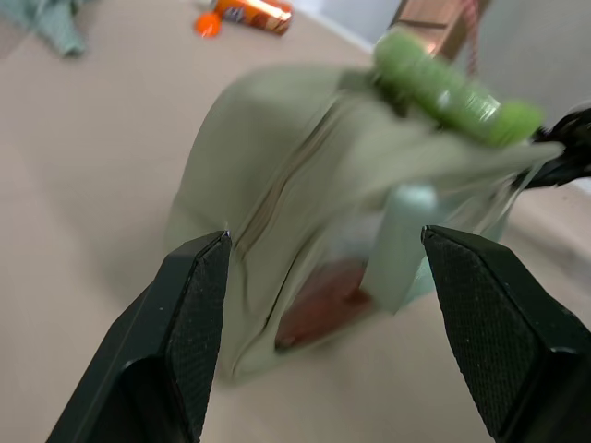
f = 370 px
### Estimate how far from the lens the surface at <38, 30> is.
1. 222 mm
2. 400 mm
2. 400 mm

### Estimate how far from the lens the surface at <432, 236> is.
1. 102 mm
2. 52 mm
1. 102 mm

### Estimate how far from the lens the surface at <216, 18> is.
1. 274 mm
2. 589 mm
2. 589 mm

### Estimate how far from the lens the surface at <486, 359> is.
1. 48 mm
2. 107 mm
3. 72 mm
4. 32 mm
3. 72 mm

### Estimate how far from the lens the surface at <293, 152> is.
1. 130 mm
2. 210 mm
3. 548 mm
4. 339 mm
1. 130 mm

### Estimate how far from the lens the surface at <167, 310> is.
1. 64 mm
2. 119 mm
1. 64 mm

